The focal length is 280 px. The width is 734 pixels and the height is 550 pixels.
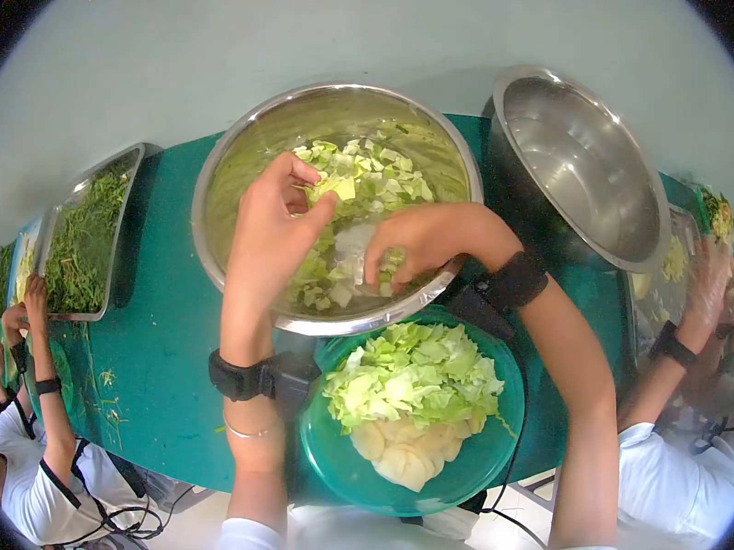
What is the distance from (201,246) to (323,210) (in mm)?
139

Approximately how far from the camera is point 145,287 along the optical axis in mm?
370

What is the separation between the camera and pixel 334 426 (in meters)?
0.31

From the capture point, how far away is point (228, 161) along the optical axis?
274 mm

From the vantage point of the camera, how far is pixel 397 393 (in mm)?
250

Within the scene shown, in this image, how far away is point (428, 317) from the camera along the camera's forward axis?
0.27 meters

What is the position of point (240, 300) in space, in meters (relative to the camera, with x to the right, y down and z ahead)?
(-0.089, 0.017, 0.184)

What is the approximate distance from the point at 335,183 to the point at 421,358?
0.605ft

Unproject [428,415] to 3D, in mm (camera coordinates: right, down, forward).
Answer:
(63, 142, 257)

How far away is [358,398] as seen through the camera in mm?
249

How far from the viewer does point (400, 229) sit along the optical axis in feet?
0.81

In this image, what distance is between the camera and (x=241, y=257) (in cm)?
18.4

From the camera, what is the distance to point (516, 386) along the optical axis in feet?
0.85

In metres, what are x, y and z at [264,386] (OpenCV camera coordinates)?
(-0.087, 0.093, 0.215)

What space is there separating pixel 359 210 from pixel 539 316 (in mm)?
243
